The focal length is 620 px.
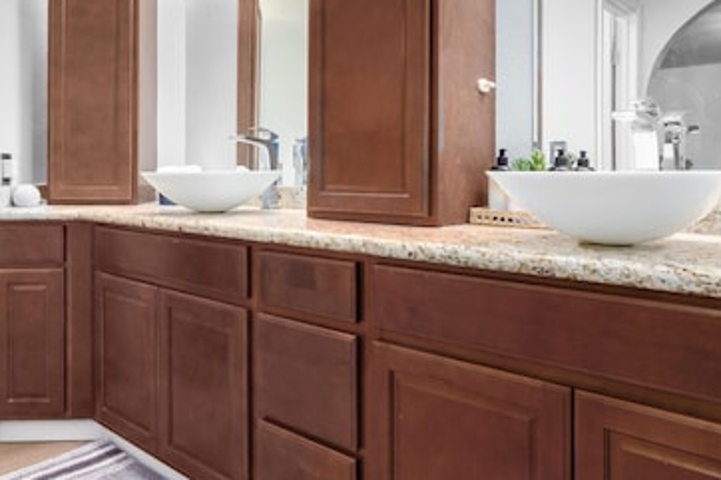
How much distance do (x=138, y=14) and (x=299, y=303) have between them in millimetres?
1775

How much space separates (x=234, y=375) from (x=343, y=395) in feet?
1.31

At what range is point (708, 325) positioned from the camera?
3.09ft

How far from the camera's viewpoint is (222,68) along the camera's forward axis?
2.70 m

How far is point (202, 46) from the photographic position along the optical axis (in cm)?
279

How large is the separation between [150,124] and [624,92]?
208 cm

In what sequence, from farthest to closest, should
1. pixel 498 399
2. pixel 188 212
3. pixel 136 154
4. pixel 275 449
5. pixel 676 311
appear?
pixel 136 154 → pixel 188 212 → pixel 275 449 → pixel 498 399 → pixel 676 311

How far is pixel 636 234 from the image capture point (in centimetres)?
117

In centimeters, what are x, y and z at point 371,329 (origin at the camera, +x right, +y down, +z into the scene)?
(2, 19, 138)

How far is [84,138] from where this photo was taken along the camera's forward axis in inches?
102

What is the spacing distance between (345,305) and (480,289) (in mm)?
356

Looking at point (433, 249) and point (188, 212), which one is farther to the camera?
point (188, 212)

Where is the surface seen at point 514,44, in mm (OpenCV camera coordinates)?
(456, -583, 1818)

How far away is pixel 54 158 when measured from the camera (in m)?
2.59

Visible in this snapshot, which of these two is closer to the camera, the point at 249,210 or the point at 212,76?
the point at 249,210

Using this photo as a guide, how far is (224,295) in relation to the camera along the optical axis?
1.71 metres

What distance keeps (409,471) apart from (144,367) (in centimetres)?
107

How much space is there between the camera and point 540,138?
1.79 m

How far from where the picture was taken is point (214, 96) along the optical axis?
275 centimetres

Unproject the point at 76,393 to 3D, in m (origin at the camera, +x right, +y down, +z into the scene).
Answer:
(-1.09, 0.58, 2.37)

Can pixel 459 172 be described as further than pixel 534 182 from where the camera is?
Yes

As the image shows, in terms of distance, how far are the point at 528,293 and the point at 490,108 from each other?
880 mm

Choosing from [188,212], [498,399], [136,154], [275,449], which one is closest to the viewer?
[498,399]
